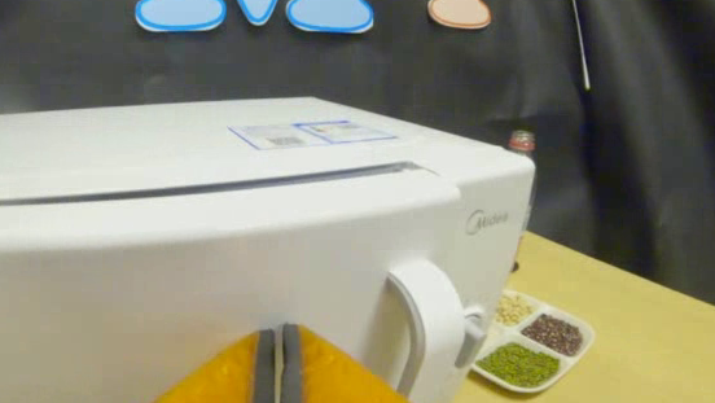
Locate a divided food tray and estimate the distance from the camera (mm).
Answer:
(533, 344), 438 mm

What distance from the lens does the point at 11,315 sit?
10.4cm

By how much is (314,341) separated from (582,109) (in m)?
1.119

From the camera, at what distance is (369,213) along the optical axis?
0.162 metres

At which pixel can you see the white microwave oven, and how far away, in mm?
[113, 253], 116 mm

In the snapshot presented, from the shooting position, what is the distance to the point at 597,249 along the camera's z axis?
40.99 inches

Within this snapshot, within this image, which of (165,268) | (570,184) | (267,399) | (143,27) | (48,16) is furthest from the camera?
(570,184)

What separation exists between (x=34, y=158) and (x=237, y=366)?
0.158m

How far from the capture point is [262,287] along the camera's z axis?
0.148 meters

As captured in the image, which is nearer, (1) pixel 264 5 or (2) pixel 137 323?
(2) pixel 137 323

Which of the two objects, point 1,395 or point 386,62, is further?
point 386,62

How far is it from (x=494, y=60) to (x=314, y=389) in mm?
851

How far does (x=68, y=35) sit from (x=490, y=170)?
487 mm

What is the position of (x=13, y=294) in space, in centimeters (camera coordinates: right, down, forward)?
(-11.3, 4.2, 10.2)

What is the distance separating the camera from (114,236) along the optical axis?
0.116 m

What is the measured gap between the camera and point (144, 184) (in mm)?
148

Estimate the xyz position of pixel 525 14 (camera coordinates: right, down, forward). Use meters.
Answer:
(0.423, -0.470, 0.834)

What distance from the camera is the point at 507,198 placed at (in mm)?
224

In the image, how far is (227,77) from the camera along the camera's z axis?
1.696ft
